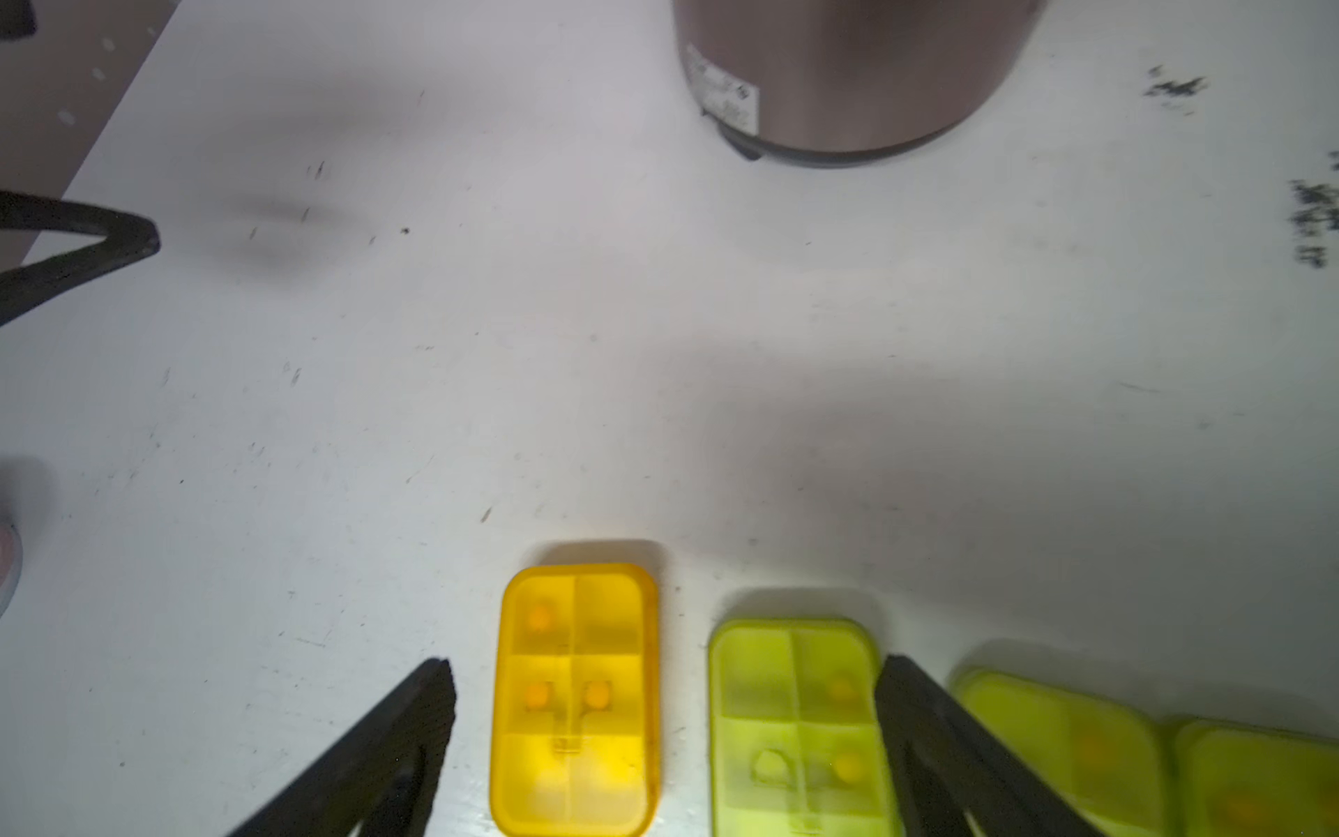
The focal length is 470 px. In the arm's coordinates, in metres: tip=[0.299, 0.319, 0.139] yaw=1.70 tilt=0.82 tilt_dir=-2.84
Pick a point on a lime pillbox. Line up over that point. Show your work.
Lime pillbox: pixel (793, 725)
Spot straight below the gripper: (715, 635)
Offset right in the picture ~ 0.030 m
Offset up in the picture ~ -0.029 m
Picture right, in the arm's axes = (cos(yaw), sin(yaw)) = (cos(1.70), sin(1.70)) = (-0.129, 0.992)
Picture up, in the arm's axes = (-sin(yaw), cos(yaw)) = (-0.992, -0.129)
Move = offset right * picture right + offset up * picture up = 0.030 * (-0.129, 0.992) + (-0.029) * (-0.992, -0.129) = (0.025, 0.034) m
Goal = tip + move = (0.299, 0.319) + (0.025, 0.034) = (0.324, 0.353) m
Distance to move = sqrt(0.025**2 + 0.034**2) = 0.042 m
Lined up before moving (within 0.02 m)? 0.042 >= 0.02, so no
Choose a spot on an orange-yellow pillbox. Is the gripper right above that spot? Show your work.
Orange-yellow pillbox: pixel (575, 700)
Spot straight below the gripper: (715, 635)
Offset right in the picture ~ -0.059 m
Offset up in the picture ~ -0.025 m
Picture right, in the arm's axes = (cos(yaw), sin(yaw)) = (cos(1.70), sin(1.70)) = (-0.129, 0.992)
Picture up, in the arm's axes = (-sin(yaw), cos(yaw)) = (-0.992, -0.129)
Move = offset right * picture right + offset up * picture up = -0.059 * (-0.129, 0.992) + (-0.025) * (-0.992, -0.129) = (0.032, -0.055) m
Goal = tip + move = (0.299, 0.319) + (0.032, -0.055) = (0.331, 0.264) m
Distance to move = sqrt(0.032**2 + (-0.055)**2) = 0.064 m
Lined up (within 0.02 m)? 0.064 >= 0.02, so no
